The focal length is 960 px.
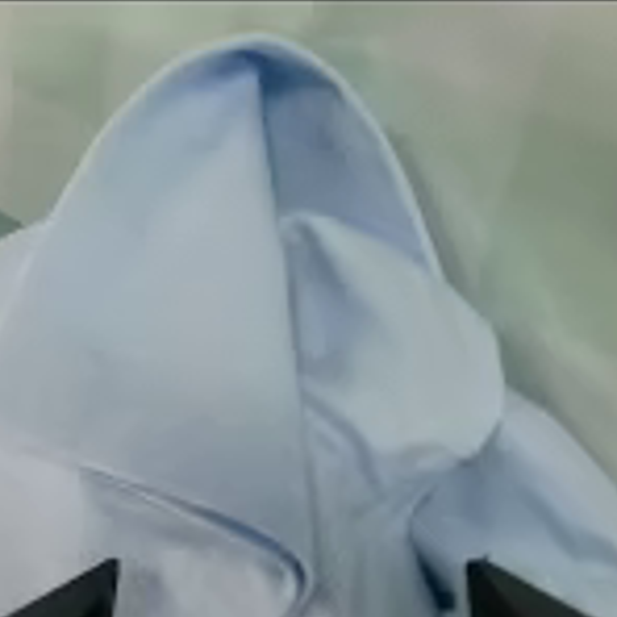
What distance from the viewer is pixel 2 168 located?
295 millimetres

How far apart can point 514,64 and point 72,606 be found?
131mm

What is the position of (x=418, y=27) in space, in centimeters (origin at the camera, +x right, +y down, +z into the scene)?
(2.2, -5.7, 20.2)

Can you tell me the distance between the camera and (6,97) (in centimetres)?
28.6

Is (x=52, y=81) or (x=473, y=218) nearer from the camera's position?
(x=473, y=218)

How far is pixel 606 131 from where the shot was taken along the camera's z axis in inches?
7.23

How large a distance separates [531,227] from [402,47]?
0.151 ft

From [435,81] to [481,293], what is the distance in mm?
45

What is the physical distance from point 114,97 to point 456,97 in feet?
0.33

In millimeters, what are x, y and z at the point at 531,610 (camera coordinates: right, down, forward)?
(39, 52, 163)

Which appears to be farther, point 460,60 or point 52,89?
point 52,89

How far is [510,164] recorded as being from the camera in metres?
0.20

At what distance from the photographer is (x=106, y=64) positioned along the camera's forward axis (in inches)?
10.09

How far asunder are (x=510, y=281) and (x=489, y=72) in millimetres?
42

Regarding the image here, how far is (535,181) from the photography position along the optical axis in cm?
19.4

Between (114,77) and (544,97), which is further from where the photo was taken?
(114,77)

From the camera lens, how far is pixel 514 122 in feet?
0.64

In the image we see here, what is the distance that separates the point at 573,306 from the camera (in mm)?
195

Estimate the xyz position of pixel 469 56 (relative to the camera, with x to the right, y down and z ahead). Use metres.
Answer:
(0.032, -0.050, 0.197)

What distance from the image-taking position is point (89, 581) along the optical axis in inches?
6.82
